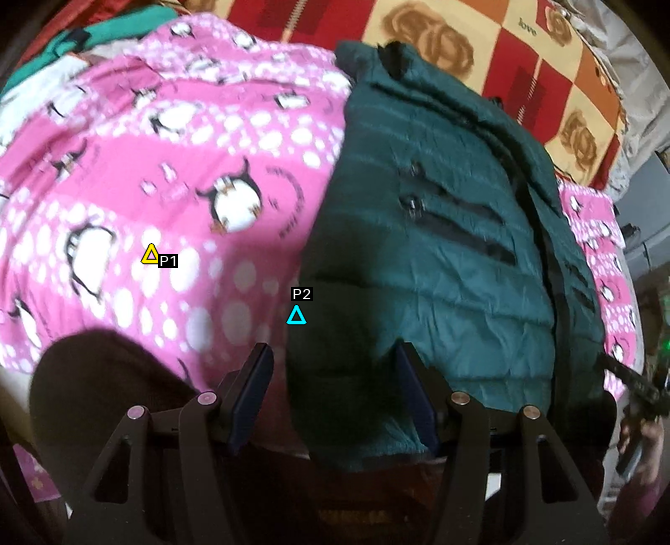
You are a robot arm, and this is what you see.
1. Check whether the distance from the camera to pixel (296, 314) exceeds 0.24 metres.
no
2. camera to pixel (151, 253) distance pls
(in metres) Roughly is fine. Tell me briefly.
From the viewpoint of this photo, pixel (151, 253) is 0.12 metres away.
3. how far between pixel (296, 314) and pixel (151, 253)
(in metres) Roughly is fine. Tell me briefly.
Pixel (151, 253) lies at a distance from pixel (296, 314) of about 0.10 metres.
